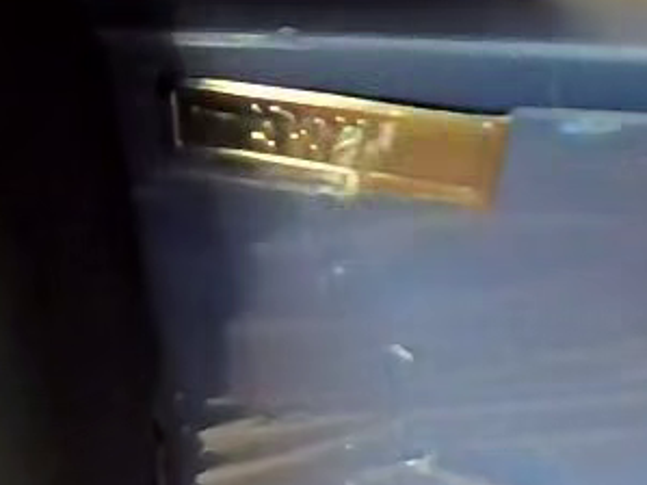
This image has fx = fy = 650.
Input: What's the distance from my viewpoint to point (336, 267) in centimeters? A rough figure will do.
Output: approximately 8 cm
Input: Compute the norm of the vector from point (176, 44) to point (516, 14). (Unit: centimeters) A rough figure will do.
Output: approximately 3 cm
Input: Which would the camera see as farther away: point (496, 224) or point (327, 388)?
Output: point (327, 388)
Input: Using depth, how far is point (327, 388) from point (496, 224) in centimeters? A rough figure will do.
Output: approximately 4 cm
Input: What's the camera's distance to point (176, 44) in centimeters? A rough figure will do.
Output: approximately 7 cm
